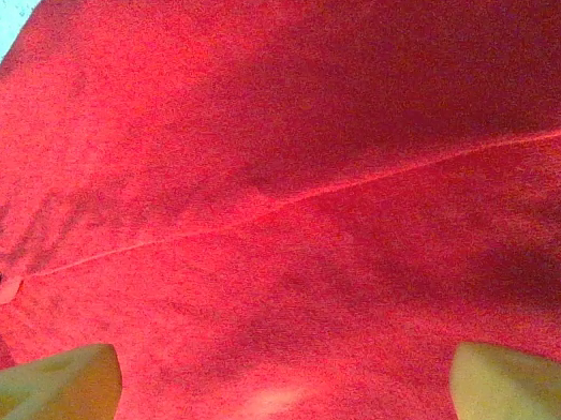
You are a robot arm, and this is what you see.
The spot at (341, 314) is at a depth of 13.4 centimetres.
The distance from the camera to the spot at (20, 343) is 29.7 centimetres.
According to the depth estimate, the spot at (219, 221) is 15.1 centimetres from the camera.
